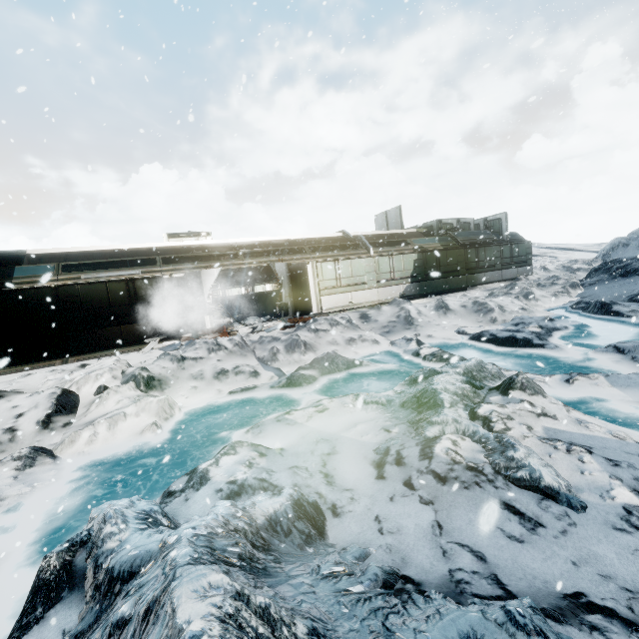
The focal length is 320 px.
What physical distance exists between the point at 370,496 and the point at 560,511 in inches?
76.8

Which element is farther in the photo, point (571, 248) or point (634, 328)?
point (571, 248)

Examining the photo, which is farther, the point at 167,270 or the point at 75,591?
the point at 167,270

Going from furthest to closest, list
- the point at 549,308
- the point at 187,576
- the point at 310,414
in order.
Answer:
the point at 549,308 > the point at 310,414 > the point at 187,576

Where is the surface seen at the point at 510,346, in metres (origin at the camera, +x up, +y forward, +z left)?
(-0.84, 9.80, -5.86)

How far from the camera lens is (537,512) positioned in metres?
3.24

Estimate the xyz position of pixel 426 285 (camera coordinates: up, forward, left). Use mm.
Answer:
(2126, 19719, -6624)

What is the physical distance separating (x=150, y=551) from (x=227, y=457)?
212 cm

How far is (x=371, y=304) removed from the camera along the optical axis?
18016 mm

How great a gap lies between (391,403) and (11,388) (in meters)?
10.3

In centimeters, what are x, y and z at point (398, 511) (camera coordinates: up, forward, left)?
(-214, 356, -89)

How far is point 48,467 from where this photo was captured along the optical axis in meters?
5.80

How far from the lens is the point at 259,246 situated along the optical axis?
17500mm

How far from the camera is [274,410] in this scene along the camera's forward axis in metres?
7.76

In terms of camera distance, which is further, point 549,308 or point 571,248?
point 571,248

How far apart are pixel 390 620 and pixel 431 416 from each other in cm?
348

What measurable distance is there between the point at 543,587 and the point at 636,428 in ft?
14.2

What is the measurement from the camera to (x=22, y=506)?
4.90 meters

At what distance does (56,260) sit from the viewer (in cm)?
1370

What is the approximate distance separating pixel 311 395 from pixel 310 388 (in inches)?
15.3

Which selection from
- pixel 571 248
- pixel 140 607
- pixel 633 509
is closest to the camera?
pixel 140 607

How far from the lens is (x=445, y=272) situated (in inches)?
801

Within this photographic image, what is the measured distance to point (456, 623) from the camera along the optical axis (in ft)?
6.44
